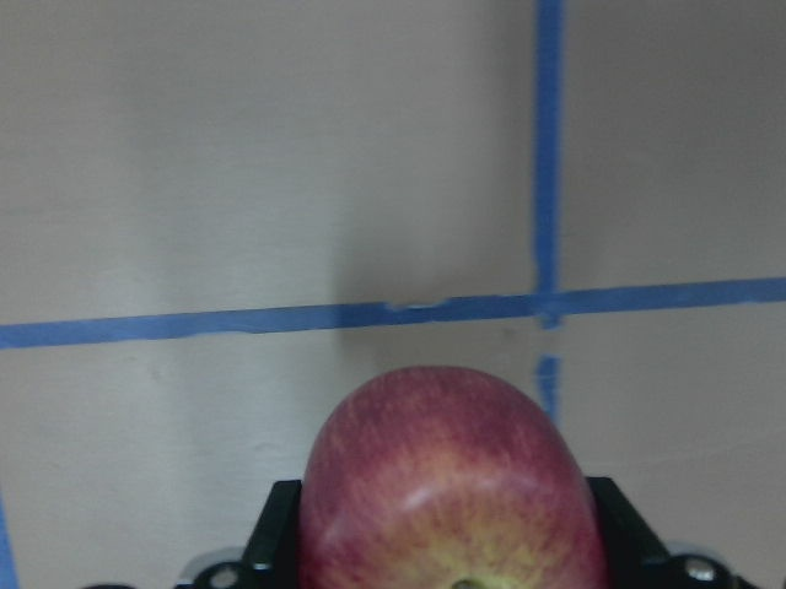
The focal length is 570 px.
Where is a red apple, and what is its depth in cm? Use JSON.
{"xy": [443, 484], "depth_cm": 12.2}
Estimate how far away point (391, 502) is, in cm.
12.2
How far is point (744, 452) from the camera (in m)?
0.28
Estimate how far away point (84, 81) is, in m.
0.23
